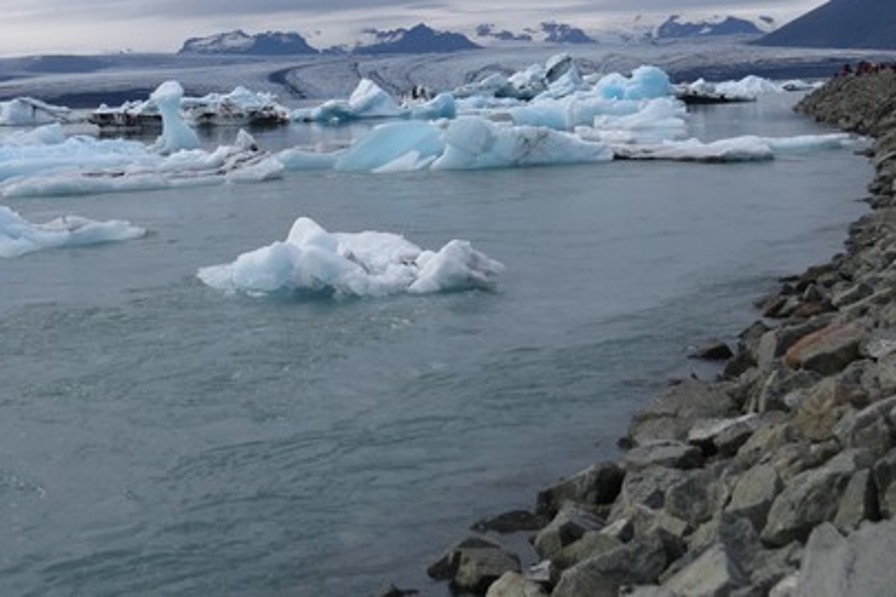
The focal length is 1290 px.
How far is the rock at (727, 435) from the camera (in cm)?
463.3
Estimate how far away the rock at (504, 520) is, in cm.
437.1
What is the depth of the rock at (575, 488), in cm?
440.6
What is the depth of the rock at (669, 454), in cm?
450.8
